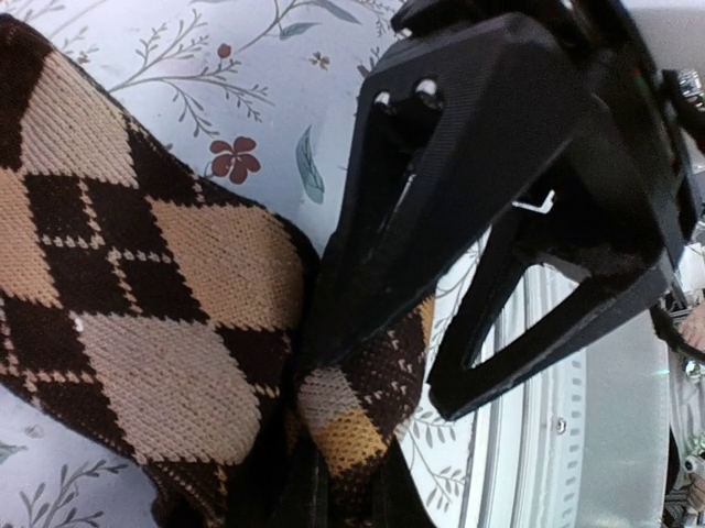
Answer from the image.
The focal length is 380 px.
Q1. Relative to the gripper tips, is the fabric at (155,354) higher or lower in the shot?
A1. In the shot, the fabric at (155,354) appears higher than the gripper tips.

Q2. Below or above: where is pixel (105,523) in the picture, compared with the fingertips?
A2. In the picture, pixel (105,523) is below the fingertips.

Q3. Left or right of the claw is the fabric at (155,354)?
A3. Left, I think.

